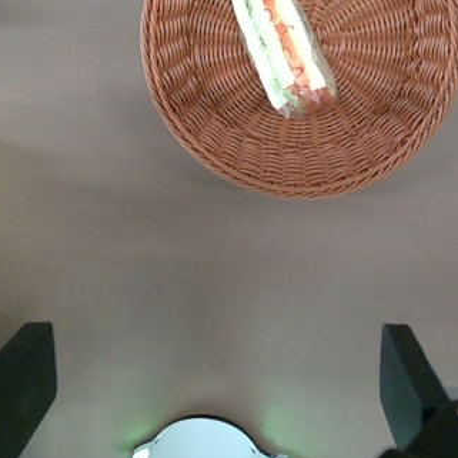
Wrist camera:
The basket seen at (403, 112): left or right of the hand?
right
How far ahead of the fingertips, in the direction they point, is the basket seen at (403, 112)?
about 383 millimetres
